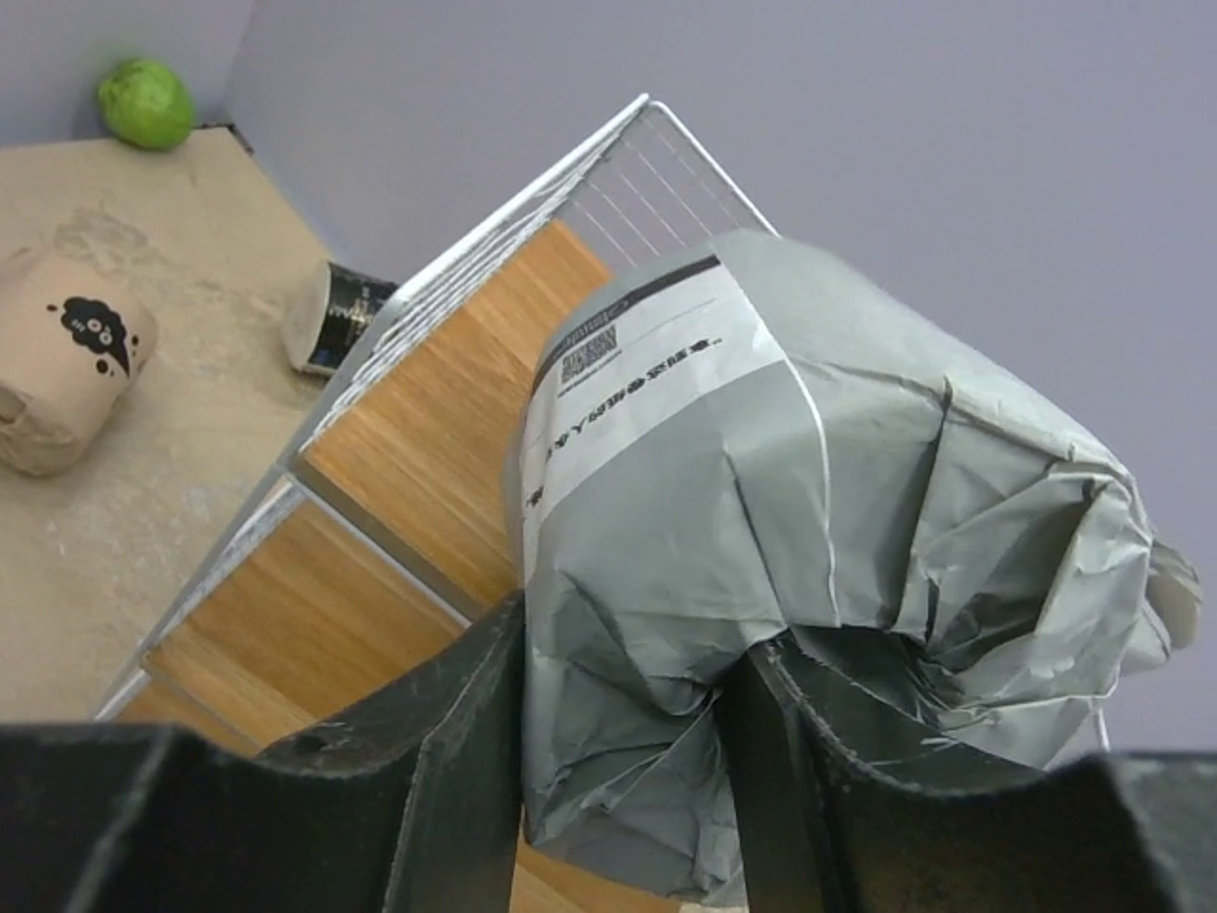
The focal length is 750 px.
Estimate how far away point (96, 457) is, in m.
0.555
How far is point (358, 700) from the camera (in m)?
0.073
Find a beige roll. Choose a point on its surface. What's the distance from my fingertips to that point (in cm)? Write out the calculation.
Where the fingertips would meet: pixel (616, 558), depth: about 14.9 cm
Beige roll: pixel (78, 337), depth: about 49.3 cm
Forward = object depth - fingertip depth = 49.3 - 14.9 = 34.4 cm
Right of the fingertips: about -36.2 cm
Down from the fingertips: about -10.5 cm
Distance = sqrt(forward^2 + right^2 + down^2) = sqrt(34.4^2 + (-36.2)^2 + (-10.5)^2) = 51.0 cm
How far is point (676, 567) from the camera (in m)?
0.109
